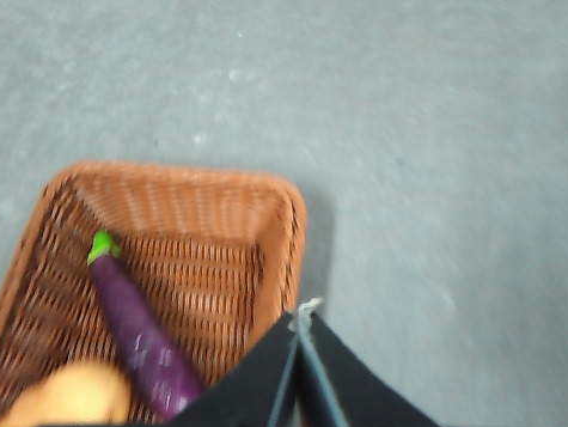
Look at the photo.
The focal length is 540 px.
distance from camera to the basket @ column 68, row 232? Tell me briefly.
=> That's 405 millimetres.
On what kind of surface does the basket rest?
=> A plain grey surface
How far away from the viewer does pixel column 335, row 48 sit? Tell me briefly.
=> Around 551 millimetres.
Guess how far the potato @ column 66, row 397 is from the lens. Tell me briefly.
=> The potato @ column 66, row 397 sits about 319 millimetres away.
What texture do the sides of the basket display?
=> A woven, wicker-like texture
Please tell me the depth of the purple eggplant @ column 140, row 337 as seen from the camera. Tell me briefly.
=> I'd estimate 354 millimetres.
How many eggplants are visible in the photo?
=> One eggplant
